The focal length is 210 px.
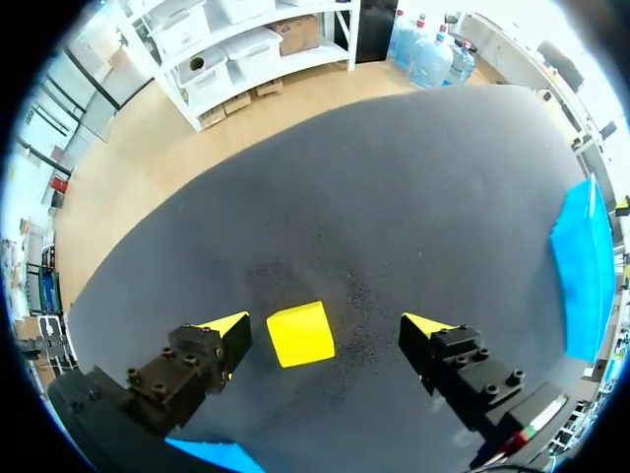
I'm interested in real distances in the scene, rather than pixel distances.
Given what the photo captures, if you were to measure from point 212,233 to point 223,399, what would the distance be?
132 millimetres

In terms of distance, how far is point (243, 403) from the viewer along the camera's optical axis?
0.112m

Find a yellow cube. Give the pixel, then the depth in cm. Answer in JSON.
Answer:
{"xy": [300, 334], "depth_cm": 10.0}

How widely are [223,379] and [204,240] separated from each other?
0.347 ft

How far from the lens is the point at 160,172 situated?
950 millimetres

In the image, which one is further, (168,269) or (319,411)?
(168,269)

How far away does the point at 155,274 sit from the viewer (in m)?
0.132

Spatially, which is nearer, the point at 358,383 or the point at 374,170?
the point at 358,383

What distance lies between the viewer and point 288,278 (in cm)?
13.3

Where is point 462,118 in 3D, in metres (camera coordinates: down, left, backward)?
(-0.135, -0.152, -0.162)

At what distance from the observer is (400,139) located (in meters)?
0.153

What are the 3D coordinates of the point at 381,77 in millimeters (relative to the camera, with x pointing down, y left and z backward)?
(-1140, -397, -1075)

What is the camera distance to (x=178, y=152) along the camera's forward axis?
3.196ft

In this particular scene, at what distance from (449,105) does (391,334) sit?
23.8cm

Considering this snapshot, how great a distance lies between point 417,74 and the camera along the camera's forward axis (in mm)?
976

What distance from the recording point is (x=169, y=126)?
1.023 metres

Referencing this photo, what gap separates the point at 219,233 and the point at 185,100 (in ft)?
4.278

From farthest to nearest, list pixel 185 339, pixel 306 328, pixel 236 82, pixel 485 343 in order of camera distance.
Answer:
pixel 236 82
pixel 485 343
pixel 306 328
pixel 185 339
